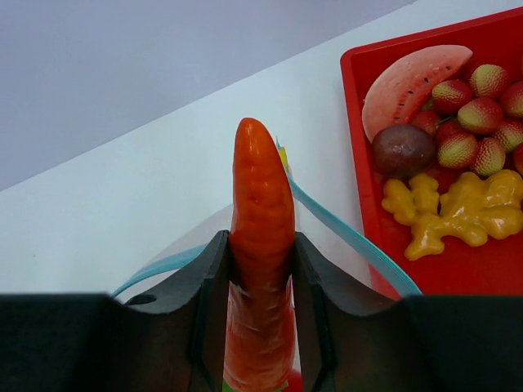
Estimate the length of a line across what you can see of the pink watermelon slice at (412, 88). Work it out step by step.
Real size ≈ 6.2 cm
Opposite edges: (389, 66), (425, 101)
Size in pixels = sqrt((425 - 389)^2 + (101 - 66)^2) = 50 px
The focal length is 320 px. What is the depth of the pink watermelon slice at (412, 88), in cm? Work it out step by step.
Distance = focal length * real size / size in pixels = 320 * 6.2 / 50 = 39.7 cm
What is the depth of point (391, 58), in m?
0.391
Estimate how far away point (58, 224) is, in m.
0.519
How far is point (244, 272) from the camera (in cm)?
12.1
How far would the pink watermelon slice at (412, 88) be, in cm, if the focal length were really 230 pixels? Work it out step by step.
Distance = focal length * real size / size in pixels = 230 * 6.2 / 50 = 28.5 cm
